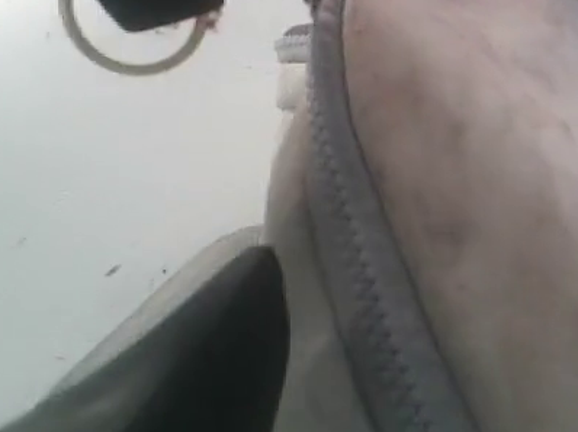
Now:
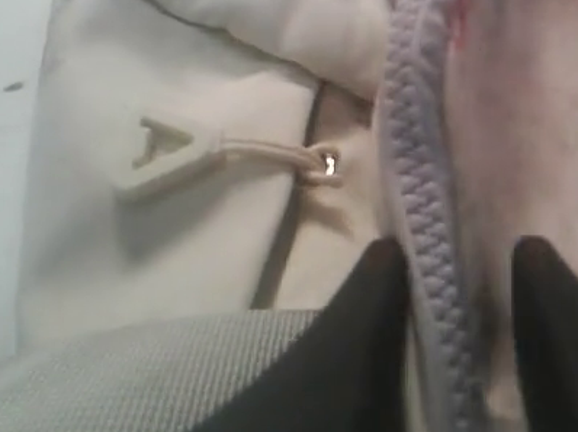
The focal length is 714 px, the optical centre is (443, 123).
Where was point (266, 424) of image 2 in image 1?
on the gripper
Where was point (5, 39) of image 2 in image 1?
[93, 236]
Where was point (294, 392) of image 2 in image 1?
on the gripper
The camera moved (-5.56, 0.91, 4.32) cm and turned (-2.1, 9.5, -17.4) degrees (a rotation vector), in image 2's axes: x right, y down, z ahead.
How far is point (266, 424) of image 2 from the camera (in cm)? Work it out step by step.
In image 1: it moves with the camera, so can't triangulate
Depth: about 7.0 cm
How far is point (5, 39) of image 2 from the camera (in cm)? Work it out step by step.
In image 1: (93, 236)
Lens distortion: small
Corrected for the turn = (93, 236) rotated by (2.1, -9.5, 17.4) degrees = (-82, 80)
Disparity in x = -82 - 5 = -87 px
Pixels from centre = -82 - 443 = -525 px
Depth = (focal length * move right - pixels from centre * move ahead) / disparity = (714 * (-5.56) - (-525) * 4.32) / (-87) = (-3969.84 - (-2268)) / (-87) = -1701.84 / (-87) = 19.6 cm
